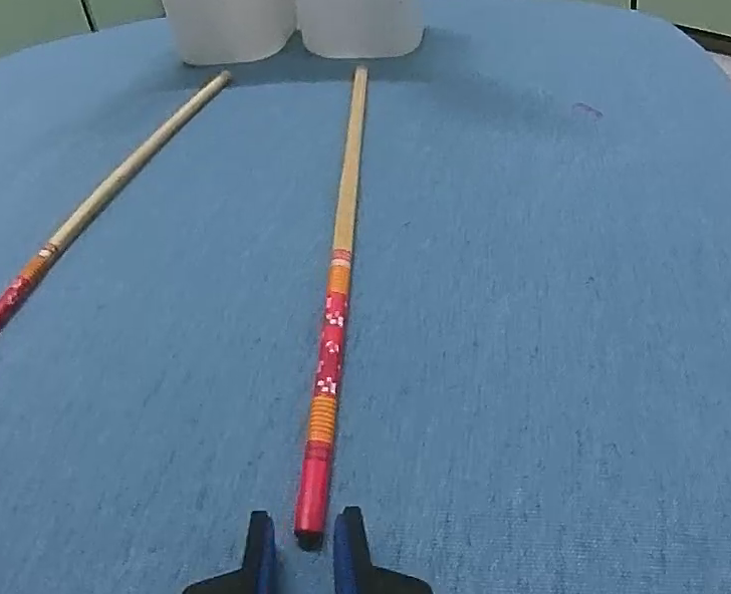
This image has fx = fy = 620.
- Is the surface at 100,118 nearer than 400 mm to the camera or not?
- yes
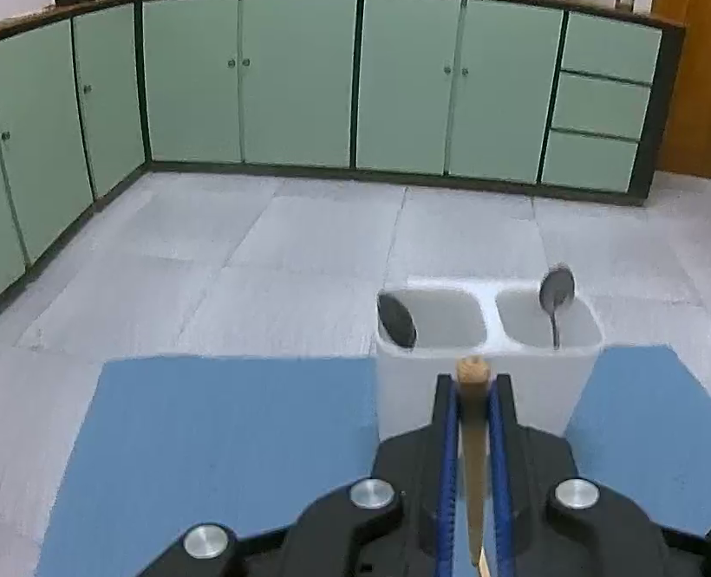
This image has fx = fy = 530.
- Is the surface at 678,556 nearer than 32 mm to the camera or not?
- no
